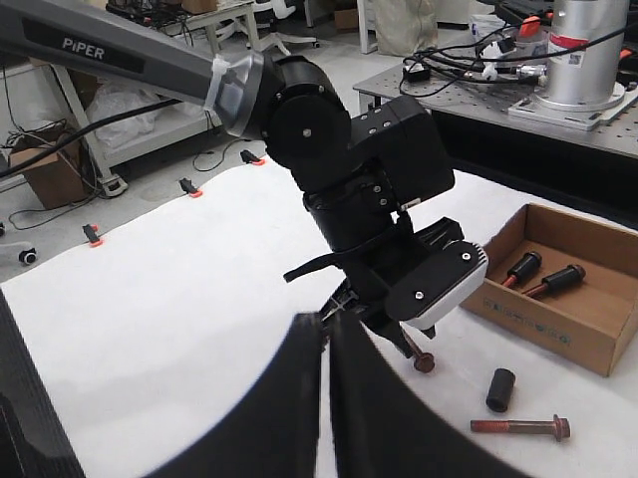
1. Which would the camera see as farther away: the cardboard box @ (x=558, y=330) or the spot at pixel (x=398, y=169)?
The cardboard box @ (x=558, y=330)
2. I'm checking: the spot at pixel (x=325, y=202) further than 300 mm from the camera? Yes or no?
Yes
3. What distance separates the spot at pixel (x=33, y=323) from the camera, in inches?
About 24.0 in
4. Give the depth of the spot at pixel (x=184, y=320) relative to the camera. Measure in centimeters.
About 57.1 cm
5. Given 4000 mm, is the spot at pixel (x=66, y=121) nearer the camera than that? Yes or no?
Yes
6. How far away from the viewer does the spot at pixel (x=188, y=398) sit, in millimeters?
About 477 mm
